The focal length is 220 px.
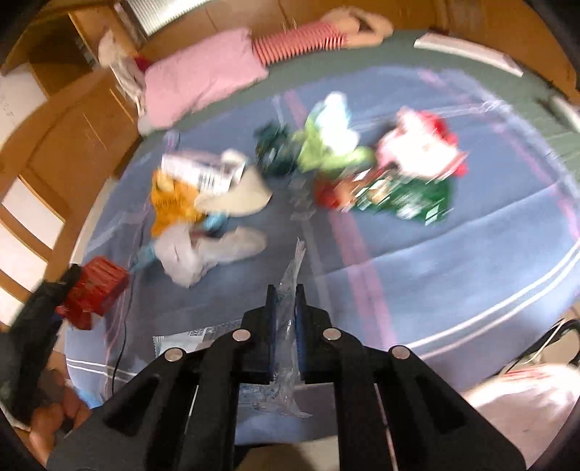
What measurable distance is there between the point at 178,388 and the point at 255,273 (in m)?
0.185

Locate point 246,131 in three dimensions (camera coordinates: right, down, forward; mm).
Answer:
(-87, -220, 434)

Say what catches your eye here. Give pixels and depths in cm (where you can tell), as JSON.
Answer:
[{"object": "striped plush toy", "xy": [301, 44], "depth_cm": 70.1}, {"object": "cream bowl", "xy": [243, 196], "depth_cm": 27.1}, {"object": "green packet", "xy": [406, 196], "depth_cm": 20.5}, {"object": "clear plastic wrapper", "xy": [290, 275]}, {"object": "pink pillow", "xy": [203, 83], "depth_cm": 64.0}, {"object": "orange bag", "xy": [170, 203], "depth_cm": 29.8}]

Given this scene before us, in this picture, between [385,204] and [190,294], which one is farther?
[190,294]

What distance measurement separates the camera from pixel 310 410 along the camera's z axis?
0.148 metres

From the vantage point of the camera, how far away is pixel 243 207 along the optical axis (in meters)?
0.280

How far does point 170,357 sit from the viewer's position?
62mm

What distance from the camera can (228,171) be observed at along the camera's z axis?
0.247m

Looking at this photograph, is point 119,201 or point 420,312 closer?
point 420,312

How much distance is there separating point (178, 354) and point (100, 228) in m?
0.655

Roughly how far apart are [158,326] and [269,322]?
235 millimetres

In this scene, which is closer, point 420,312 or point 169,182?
point 420,312

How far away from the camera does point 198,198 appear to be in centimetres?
28.1

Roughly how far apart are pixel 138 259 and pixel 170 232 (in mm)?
94

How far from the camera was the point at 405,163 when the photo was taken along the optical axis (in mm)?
193

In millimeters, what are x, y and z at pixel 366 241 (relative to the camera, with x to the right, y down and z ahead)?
(79, 7, 214)

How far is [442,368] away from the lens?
127 millimetres

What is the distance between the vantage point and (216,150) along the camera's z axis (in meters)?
0.429
